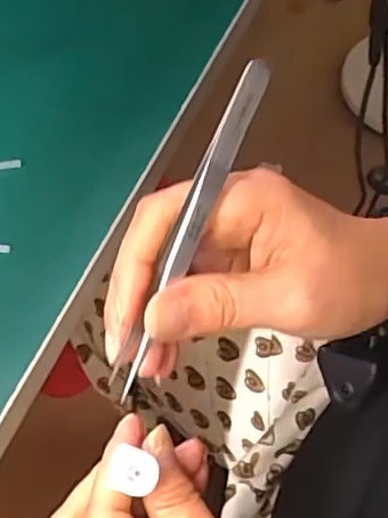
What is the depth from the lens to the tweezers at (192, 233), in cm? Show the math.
Edge pixels: (262, 58), (120, 387)
Physical size parallel to the image plane ≈ 12.9 cm
Size in pixels = sqrt((262 - 120)^2 + (387 - 58)^2) = 358 px
Focal length ≈ 690 px
Depth = focal length * physical size / size in pixels = 690 * 12.9 / 358 = 24.9 cm
